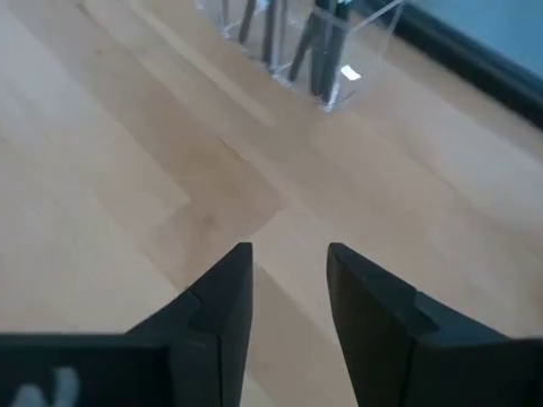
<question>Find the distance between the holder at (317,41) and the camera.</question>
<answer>10.7 inches</answer>
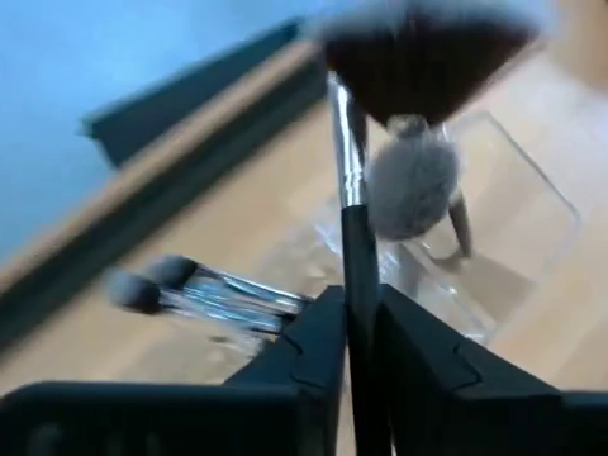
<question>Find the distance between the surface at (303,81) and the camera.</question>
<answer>8.6 inches</answer>
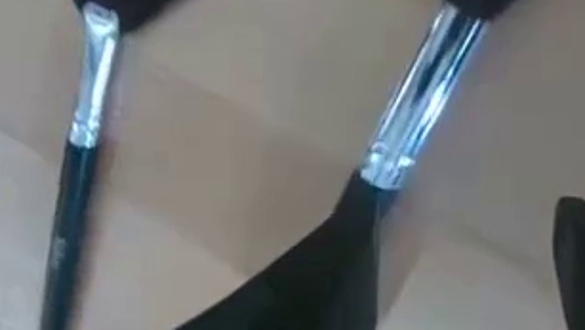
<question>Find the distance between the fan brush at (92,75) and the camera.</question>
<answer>7.5 inches</answer>
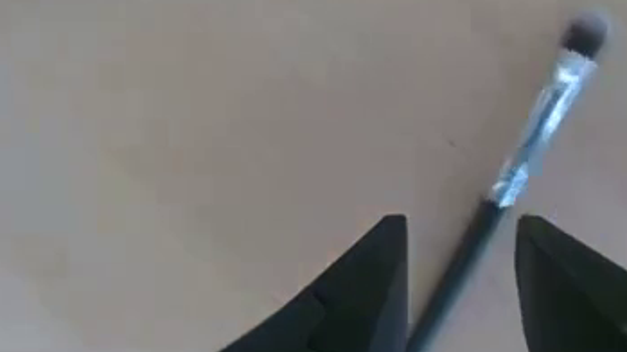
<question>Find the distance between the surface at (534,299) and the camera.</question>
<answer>3.6 inches</answer>
